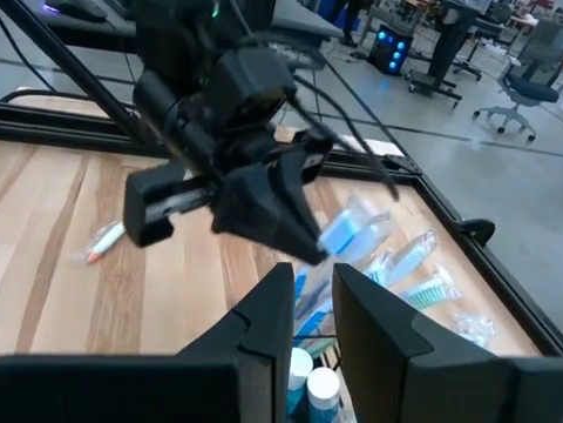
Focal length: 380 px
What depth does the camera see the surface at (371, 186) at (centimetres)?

71.3

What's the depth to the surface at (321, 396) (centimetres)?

26.0

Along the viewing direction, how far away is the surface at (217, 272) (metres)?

0.449

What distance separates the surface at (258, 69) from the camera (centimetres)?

23.9

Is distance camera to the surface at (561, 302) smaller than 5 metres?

yes

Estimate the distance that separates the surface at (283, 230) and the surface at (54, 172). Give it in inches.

15.8

